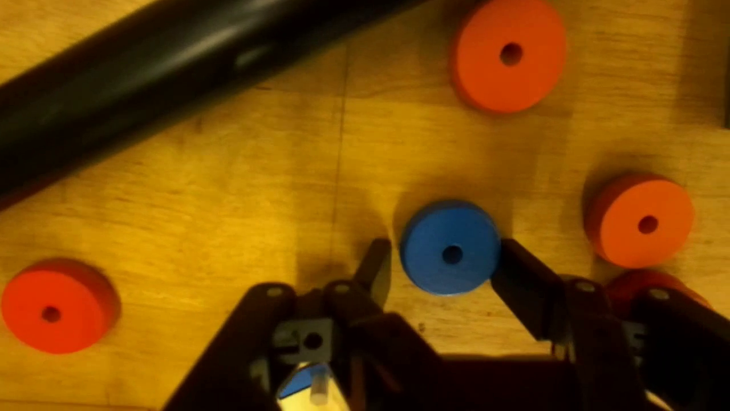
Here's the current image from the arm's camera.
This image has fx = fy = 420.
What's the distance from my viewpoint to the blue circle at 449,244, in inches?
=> 6.0 inches
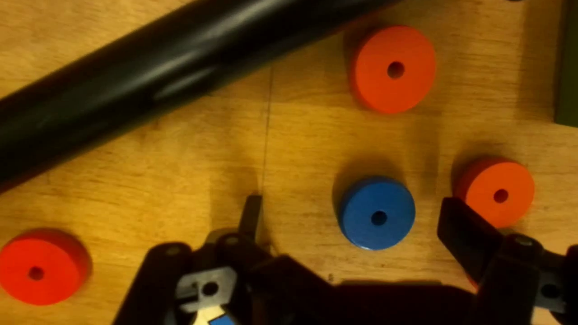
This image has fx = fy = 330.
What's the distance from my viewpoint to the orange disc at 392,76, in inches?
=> 5.6 inches
